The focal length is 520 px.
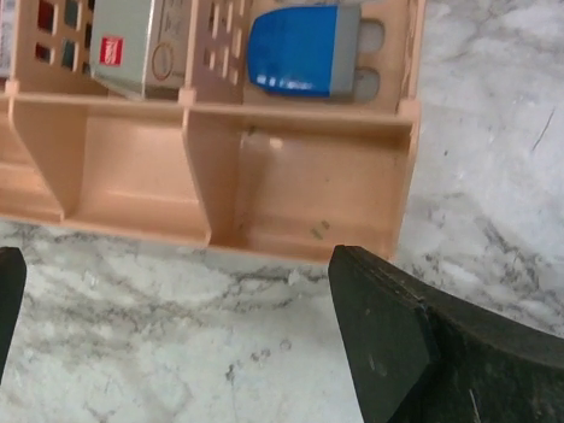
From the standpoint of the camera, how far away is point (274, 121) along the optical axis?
10.68 inches

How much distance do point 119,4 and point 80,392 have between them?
0.229 metres

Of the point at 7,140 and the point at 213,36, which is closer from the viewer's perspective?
the point at 213,36

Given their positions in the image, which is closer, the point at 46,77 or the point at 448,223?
the point at 46,77

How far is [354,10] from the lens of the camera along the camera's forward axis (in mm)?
247

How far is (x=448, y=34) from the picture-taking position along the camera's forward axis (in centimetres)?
26.2

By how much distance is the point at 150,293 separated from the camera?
29.7 centimetres

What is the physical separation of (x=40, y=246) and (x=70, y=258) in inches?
0.89

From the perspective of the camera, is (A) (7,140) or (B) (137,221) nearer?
(B) (137,221)

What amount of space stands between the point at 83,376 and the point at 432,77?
25.9 cm

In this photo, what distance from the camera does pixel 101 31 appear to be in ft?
0.744

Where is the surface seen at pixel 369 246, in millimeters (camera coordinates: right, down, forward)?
(43, 17, 275)

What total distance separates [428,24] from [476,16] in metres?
0.021

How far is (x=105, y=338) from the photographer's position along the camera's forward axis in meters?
0.304

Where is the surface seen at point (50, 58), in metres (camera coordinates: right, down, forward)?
(-0.117, -0.077, 0.246)

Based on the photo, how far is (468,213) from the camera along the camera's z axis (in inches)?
10.53

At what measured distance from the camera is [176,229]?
263mm

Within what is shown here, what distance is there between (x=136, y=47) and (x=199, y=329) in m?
0.158

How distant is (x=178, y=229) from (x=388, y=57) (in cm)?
13.5

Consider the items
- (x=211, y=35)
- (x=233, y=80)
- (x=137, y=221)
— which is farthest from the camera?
(x=137, y=221)

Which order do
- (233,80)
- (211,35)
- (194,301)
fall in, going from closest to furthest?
(211,35) → (233,80) → (194,301)

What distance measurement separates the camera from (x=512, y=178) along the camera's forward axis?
263mm

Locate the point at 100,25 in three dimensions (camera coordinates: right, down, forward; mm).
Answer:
(-83, -85, 227)
